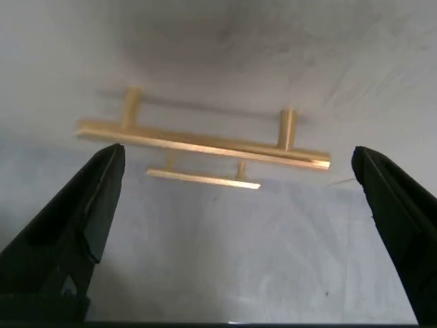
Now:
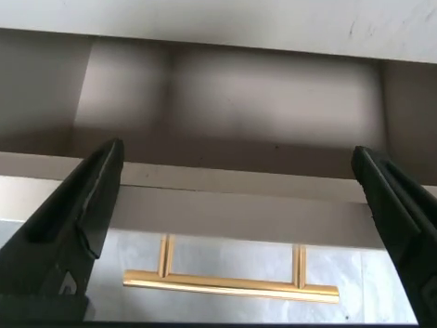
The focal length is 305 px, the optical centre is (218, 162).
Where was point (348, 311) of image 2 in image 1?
[329, 288]
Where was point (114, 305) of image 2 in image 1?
hidden
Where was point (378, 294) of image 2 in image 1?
[361, 272]
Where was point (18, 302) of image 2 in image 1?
on the gripper
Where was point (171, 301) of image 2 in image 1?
[146, 267]
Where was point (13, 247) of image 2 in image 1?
on the gripper
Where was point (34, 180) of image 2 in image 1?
out of view
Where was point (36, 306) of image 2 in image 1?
on the gripper
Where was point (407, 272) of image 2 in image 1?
on the gripper
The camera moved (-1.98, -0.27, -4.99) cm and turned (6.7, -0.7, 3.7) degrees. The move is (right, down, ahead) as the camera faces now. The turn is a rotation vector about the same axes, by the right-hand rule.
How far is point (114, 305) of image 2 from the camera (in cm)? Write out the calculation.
Match in image 1: hidden, so can't triangulate
Estimated depth ≈ 56.3 cm
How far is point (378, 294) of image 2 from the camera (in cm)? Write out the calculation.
Match in image 1: (361, 272)
Lens distortion: small
Without the rotation = (361, 272) rotated by (-6.7, 0.7, -3.7) degrees = (381, 305)
Shift in y = 305 − 294 = 11 px
Pixels from centre = 305 − 162 = 143 px
Depth = (focal length × move down − pixels from centre × move ahead) ÷ shift = (305 × (-0.27) − 143 × (-4.99)) ÷ 11 = (-82.35 − (-713.57)) ÷ 11 = 631.22 ÷ 11 = 57.4 cm
